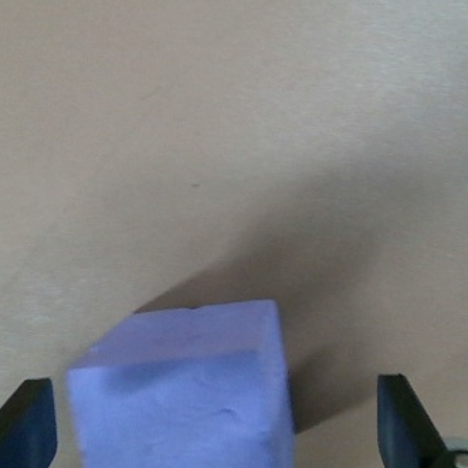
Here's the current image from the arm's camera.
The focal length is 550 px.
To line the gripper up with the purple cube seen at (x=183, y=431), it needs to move 0.4 in left.
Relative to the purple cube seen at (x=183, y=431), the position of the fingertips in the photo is higher.
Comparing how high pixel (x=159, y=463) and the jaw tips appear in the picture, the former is lower.
